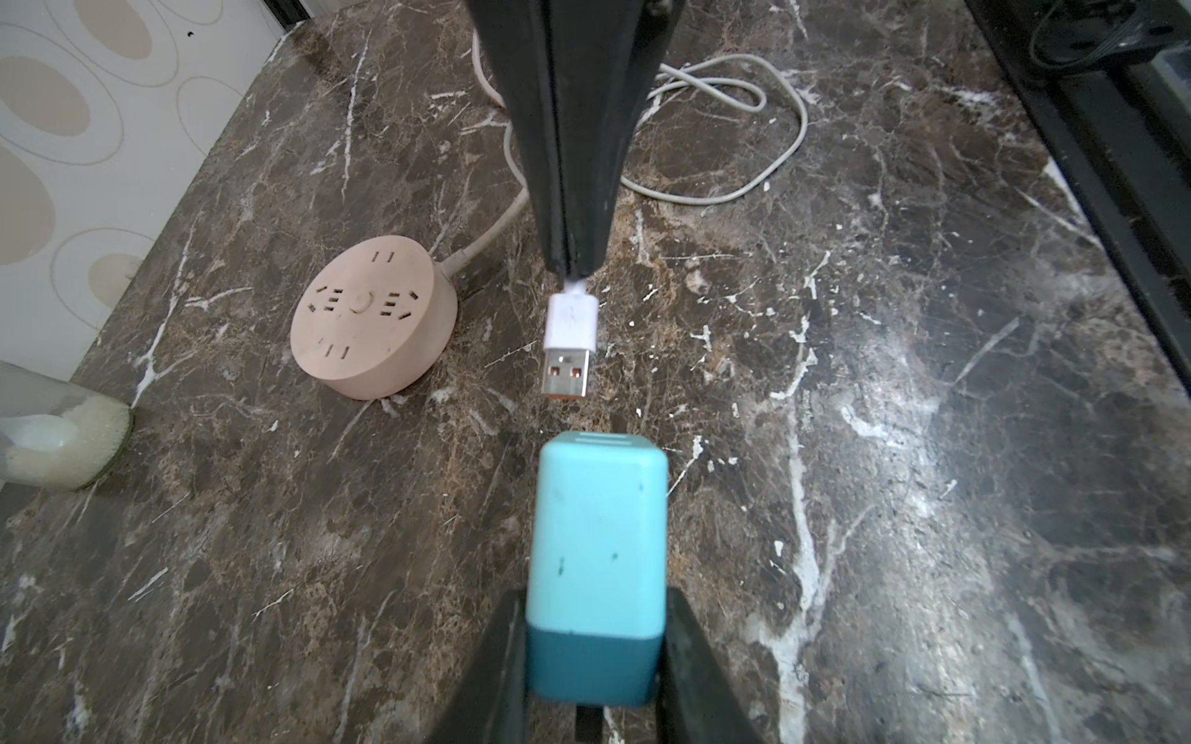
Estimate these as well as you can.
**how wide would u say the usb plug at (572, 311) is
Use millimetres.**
14 mm

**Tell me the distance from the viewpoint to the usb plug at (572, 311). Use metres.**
Estimated at 0.115 m.

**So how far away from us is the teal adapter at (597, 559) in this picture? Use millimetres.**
The teal adapter at (597, 559) sits about 78 mm away.

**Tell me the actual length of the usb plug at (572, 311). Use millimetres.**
Estimated 32 mm.

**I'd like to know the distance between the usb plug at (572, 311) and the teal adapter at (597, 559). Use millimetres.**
It's about 61 mm.

